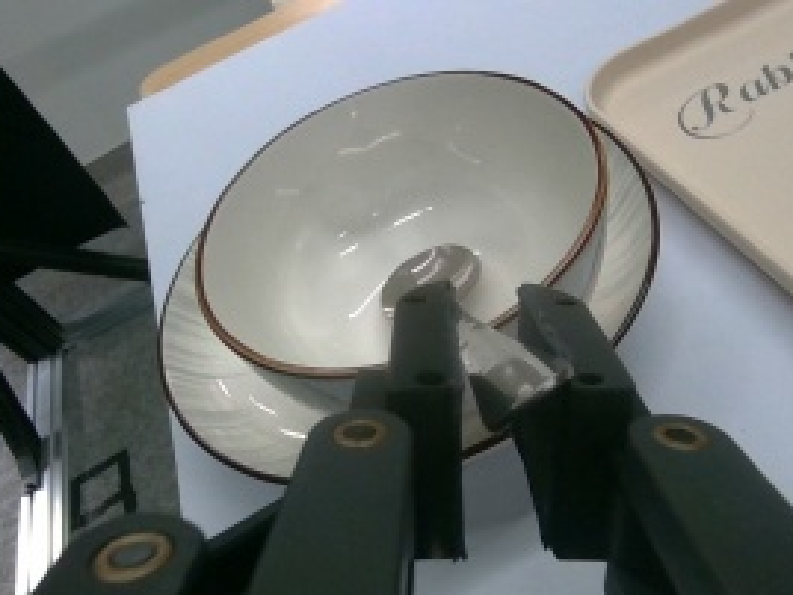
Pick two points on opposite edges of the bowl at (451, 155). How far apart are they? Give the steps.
Real size ≈ 11.5 cm
Edge pixels: (201, 285), (602, 151)
Apparent size = √((602 − 201)² + (285 − 151)²) = 423 px
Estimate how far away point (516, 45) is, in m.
0.349
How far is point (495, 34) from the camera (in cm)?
36.2
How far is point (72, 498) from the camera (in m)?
1.154
